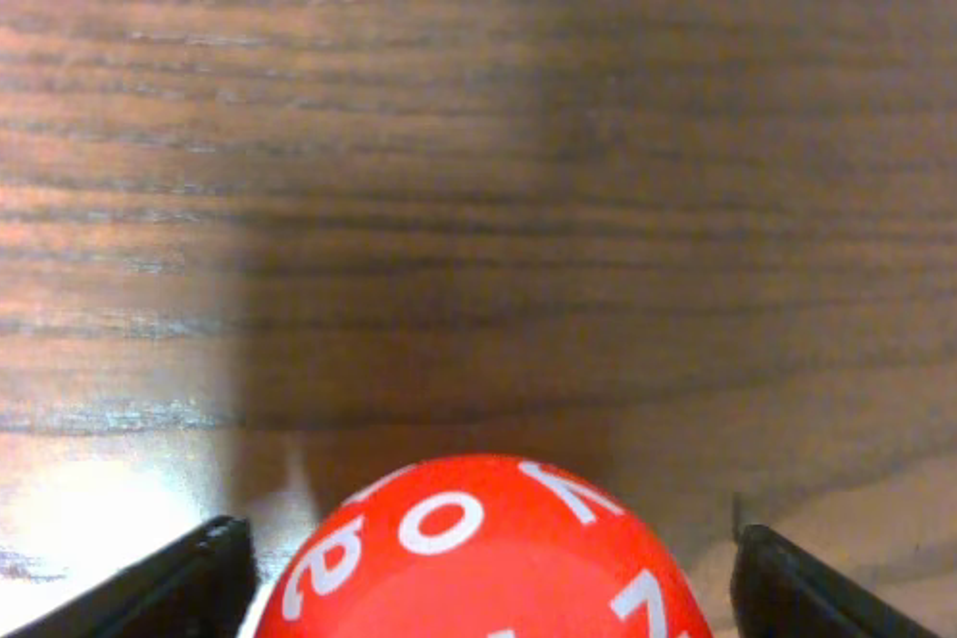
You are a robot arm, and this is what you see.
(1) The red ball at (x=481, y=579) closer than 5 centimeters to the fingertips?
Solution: Yes
